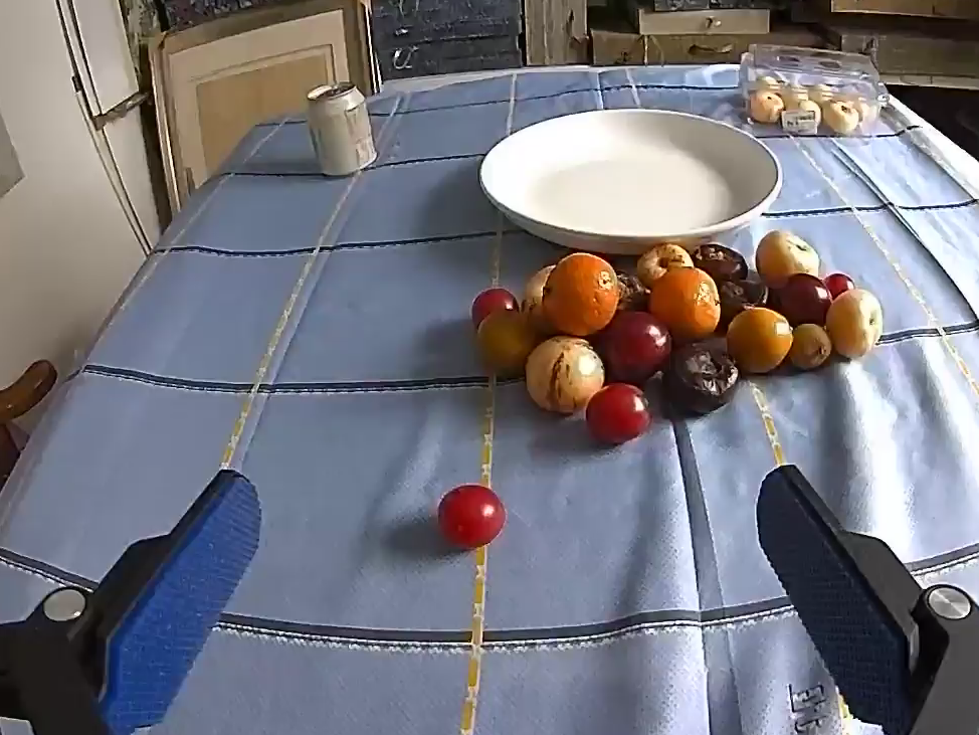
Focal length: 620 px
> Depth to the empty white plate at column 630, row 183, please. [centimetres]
Approx. 54.4 cm
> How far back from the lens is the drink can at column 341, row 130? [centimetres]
Approx. 60.1 cm
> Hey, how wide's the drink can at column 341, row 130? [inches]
Approx. 2.5 in
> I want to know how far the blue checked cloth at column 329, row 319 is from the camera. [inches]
Approx. 17.2 in
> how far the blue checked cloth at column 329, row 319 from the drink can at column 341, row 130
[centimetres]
Approx. 25.3 cm
